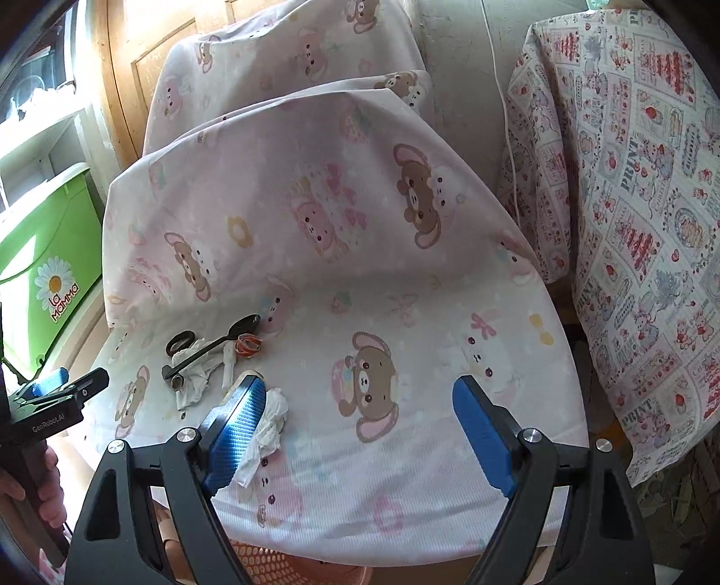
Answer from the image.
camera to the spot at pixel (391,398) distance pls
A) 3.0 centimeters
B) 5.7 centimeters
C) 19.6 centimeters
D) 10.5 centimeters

C)

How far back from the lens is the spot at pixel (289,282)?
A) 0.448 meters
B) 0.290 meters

B)

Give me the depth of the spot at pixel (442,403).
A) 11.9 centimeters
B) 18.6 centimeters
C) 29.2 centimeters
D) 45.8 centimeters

B)

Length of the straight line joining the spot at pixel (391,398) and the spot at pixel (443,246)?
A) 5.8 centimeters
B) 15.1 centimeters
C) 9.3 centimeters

B)

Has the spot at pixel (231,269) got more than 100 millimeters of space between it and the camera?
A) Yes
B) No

A)

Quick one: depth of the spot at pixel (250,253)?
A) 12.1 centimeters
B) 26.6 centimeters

B)

